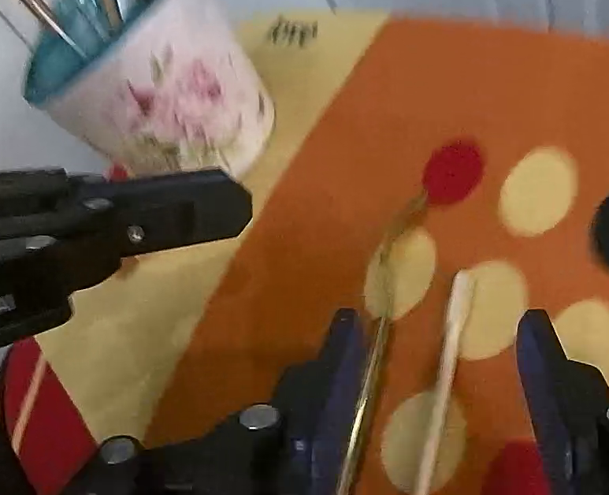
distance from camera to the spot at pixel (498,466) (centimeters): 15
the spot at pixel (66,189) distance from lens (centimeters): 16
the spot at pixel (588,316) camera distance (centimeters): 15
camera distance difference the spot at pixel (406,388) vs the spot at pixel (321,467) (centimeters): 9
spatial distance the spot at pixel (117,109) to the spot at pixel (588,316) (centimeters): 22
the spot at pixel (117,109) camera range (centimeters): 21
the spot at pixel (415,27) depth (from camera) (centimeters): 27
measured distance the spot at pixel (406,388) to the spot at pixel (321,467) (centimeters): 10
